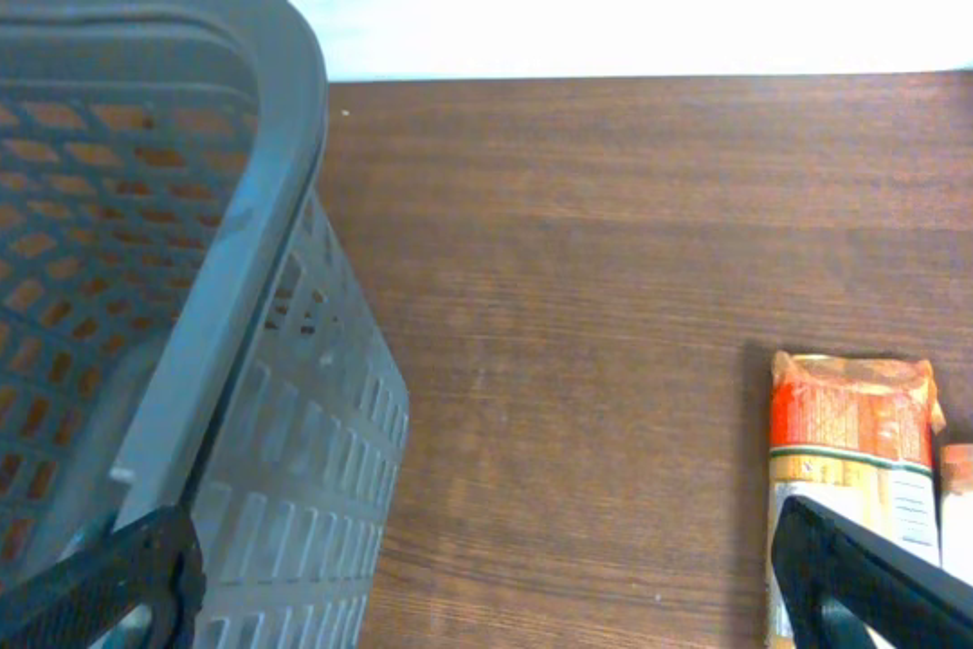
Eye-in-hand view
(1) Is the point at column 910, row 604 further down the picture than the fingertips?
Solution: yes
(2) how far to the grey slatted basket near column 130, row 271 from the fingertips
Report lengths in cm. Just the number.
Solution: 36.9
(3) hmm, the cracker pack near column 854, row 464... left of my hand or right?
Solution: right
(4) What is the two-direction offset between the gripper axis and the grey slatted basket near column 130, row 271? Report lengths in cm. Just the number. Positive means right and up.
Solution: (-23.2, -6.1)
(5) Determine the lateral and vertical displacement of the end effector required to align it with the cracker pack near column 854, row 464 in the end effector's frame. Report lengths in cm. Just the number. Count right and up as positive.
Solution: (20.4, -14.0)
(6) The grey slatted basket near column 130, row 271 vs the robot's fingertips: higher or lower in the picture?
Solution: higher
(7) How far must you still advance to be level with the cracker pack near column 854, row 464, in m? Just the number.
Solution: 0.188
